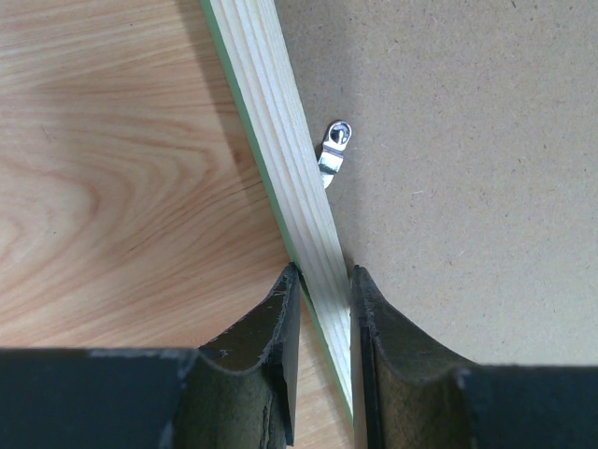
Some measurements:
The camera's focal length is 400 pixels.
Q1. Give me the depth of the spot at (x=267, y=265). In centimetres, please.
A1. Roughly 15.1 cm.

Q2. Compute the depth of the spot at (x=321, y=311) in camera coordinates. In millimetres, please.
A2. The depth is 155 mm.

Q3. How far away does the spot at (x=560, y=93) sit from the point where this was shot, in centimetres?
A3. Depth: 15.1 cm.

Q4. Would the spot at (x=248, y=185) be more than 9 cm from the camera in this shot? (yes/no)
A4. Yes.

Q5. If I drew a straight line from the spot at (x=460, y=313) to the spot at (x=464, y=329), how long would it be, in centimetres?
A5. Roughly 1.1 cm.

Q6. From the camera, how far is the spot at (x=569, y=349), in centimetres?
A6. Its depth is about 22.1 cm.

